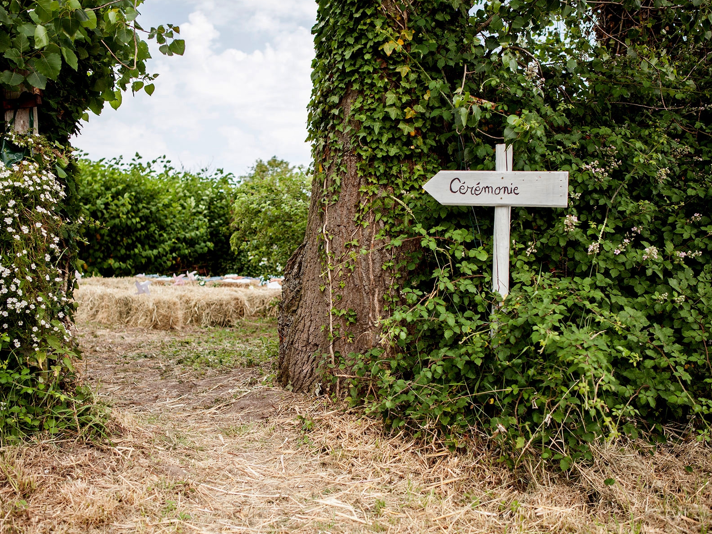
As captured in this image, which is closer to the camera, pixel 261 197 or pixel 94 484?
pixel 94 484

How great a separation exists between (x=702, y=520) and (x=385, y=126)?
2.62 meters

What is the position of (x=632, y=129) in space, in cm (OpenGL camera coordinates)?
(183, 91, -337)

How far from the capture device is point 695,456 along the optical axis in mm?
2635

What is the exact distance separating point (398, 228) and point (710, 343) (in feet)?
6.03

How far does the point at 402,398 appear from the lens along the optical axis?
277cm

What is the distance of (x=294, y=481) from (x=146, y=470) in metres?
0.78

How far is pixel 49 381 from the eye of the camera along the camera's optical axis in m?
2.61

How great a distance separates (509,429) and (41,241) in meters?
2.66

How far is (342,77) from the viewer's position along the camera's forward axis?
338cm

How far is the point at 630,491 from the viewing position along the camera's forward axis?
237cm

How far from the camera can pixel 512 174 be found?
283cm

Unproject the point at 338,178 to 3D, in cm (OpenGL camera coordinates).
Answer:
(-12, 61, -339)

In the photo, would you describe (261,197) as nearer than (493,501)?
No

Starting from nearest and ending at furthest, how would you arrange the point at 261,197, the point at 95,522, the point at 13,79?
the point at 95,522 → the point at 13,79 → the point at 261,197

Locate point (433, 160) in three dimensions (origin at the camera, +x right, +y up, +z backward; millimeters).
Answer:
(505, 693, -3262)

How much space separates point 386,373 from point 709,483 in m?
1.66

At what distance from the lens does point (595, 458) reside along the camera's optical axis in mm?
2515

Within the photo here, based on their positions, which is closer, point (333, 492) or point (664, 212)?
point (333, 492)

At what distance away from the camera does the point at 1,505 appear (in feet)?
6.53

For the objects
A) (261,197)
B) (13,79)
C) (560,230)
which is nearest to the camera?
(13,79)

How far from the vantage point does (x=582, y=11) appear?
333 cm

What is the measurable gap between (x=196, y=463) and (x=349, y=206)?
6.11ft
